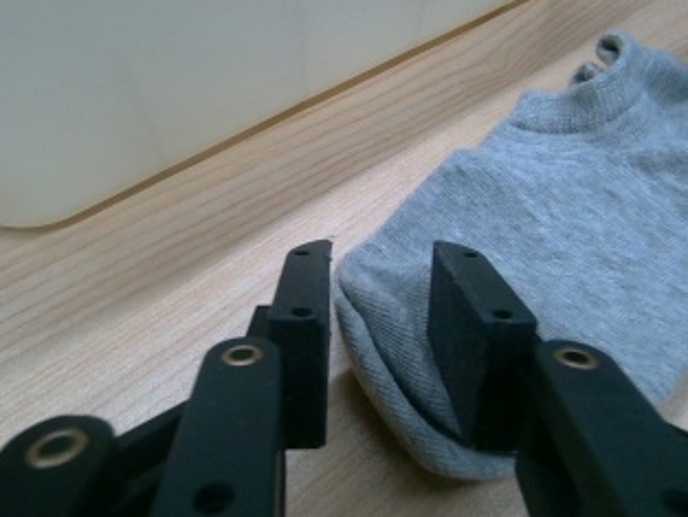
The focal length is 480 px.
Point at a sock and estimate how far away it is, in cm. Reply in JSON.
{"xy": [585, 210], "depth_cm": 12.3}
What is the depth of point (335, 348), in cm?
10.4
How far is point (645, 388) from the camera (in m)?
0.091
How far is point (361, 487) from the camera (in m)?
0.102
